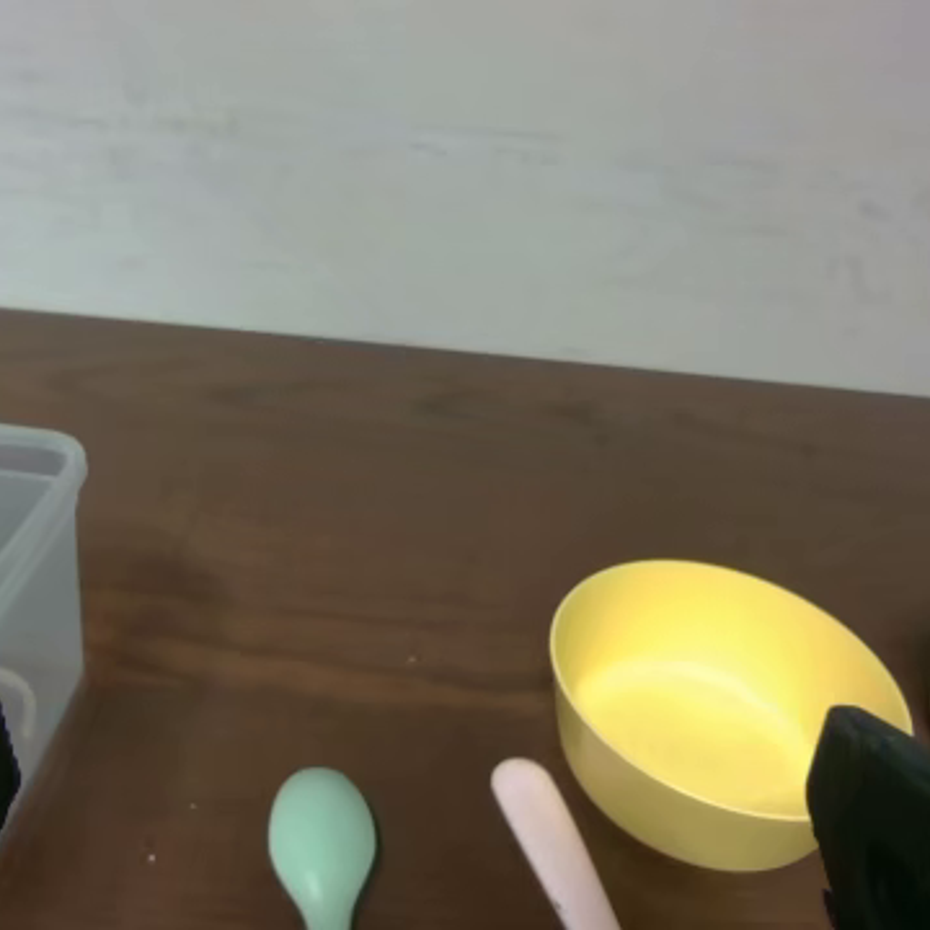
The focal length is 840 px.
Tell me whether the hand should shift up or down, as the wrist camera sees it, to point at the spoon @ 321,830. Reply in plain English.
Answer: I'd say down.
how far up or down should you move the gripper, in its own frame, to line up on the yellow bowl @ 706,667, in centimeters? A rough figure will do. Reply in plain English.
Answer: It's 15 centimetres down.
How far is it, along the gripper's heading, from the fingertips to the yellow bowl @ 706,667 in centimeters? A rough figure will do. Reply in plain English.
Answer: 21 centimetres forward.
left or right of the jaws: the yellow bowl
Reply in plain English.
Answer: Right for the yellow bowl.
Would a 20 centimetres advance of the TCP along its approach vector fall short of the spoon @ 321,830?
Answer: No
